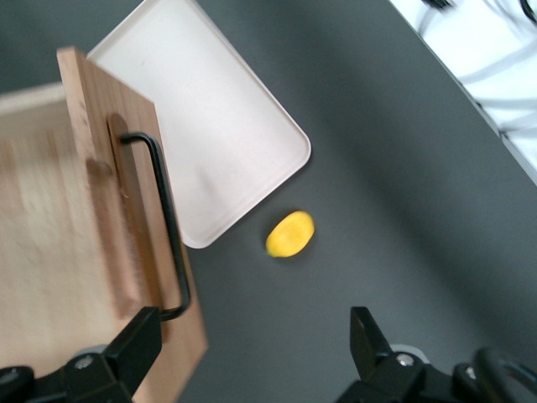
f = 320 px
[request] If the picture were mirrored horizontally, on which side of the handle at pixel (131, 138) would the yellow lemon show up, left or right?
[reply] left
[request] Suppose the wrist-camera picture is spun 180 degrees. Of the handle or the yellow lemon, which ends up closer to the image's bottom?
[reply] the handle
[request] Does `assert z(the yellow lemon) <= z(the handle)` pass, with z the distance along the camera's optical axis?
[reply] no
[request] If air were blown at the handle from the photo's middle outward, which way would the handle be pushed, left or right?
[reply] left
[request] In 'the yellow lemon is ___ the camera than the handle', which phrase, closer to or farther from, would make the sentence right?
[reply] farther from
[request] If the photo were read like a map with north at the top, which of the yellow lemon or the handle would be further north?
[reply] the handle
